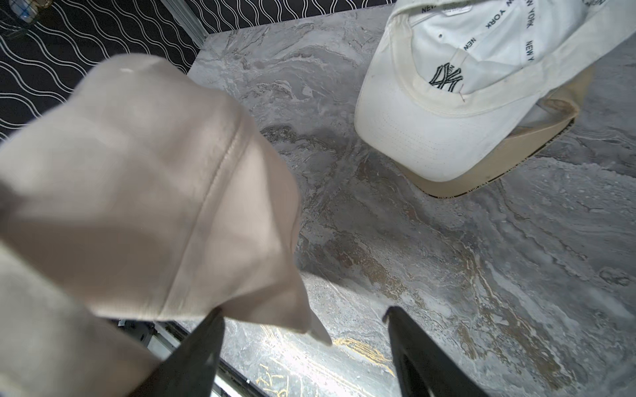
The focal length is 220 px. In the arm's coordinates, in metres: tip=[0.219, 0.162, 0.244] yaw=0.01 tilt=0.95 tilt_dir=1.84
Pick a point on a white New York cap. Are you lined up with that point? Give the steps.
White New York cap: at (467, 62)
Spot straight below the gripper: (370, 312)
Gap right in the image ≈ 0.148 m
Gap up in the image ≈ 0.246 m
Image right, in the arm's axes = (cos(yaw), sin(yaw)) = (cos(0.01), sin(0.01)) = (1.000, 0.010)
Image up, in the arm's axes = (-sin(yaw), cos(yaw)) = (-0.010, 1.000)
Move = gap right · image right + gap up · image up = 0.148 · (1.000, 0.010) + 0.246 · (-0.010, 1.000) = (0.146, 0.247) m
New position = tip + move = (0.219, 0.162) + (0.146, 0.247) = (0.365, 0.409) m
Distance to move = √(0.146² + 0.247²) = 0.287 m
Lined up (within 0.02 m)? 0.287 ≥ 0.02, so no
